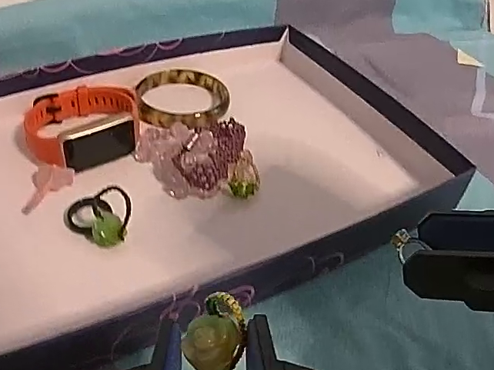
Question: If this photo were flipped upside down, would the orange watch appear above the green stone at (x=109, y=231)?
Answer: no

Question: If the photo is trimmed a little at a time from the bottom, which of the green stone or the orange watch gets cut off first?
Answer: the green stone

